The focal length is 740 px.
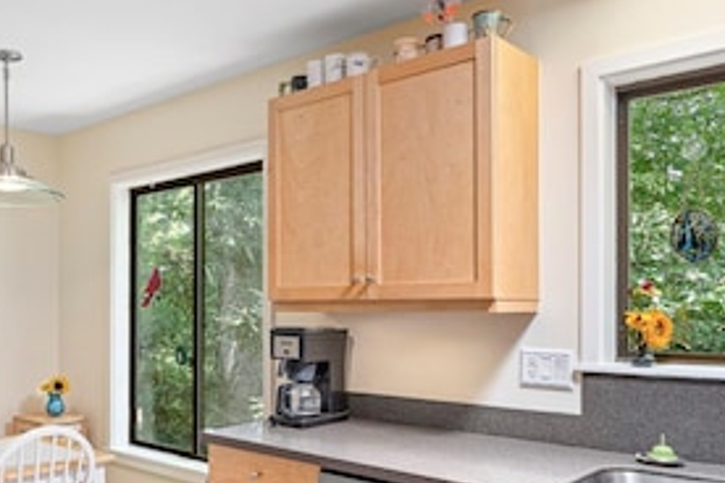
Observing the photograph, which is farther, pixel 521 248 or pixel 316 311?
pixel 316 311

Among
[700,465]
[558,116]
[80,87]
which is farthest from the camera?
[80,87]

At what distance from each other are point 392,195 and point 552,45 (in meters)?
0.67

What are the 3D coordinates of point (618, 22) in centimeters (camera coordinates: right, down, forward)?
(72, -62, 237)

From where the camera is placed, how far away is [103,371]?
388 centimetres

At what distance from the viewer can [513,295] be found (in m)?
2.29

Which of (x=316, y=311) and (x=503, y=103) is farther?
(x=316, y=311)

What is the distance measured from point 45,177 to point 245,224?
158 cm

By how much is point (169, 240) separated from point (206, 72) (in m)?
0.98

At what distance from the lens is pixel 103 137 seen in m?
4.03

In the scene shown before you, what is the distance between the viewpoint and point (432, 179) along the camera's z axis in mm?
2334

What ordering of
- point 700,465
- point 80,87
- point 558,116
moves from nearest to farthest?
point 700,465
point 558,116
point 80,87

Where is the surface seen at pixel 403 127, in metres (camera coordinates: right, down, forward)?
(0.11, -0.35, 2.40)

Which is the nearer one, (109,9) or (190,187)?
(109,9)

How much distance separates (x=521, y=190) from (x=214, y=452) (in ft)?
4.27

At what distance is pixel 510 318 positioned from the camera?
2.47 metres

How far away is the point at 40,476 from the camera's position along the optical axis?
2476mm

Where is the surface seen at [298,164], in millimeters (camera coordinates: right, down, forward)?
(-244, -264, 2642)

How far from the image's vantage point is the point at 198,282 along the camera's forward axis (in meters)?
3.65

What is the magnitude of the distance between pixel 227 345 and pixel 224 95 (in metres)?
1.17

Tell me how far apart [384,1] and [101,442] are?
8.90ft

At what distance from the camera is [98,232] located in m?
4.01

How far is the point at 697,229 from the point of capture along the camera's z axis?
7.42 ft
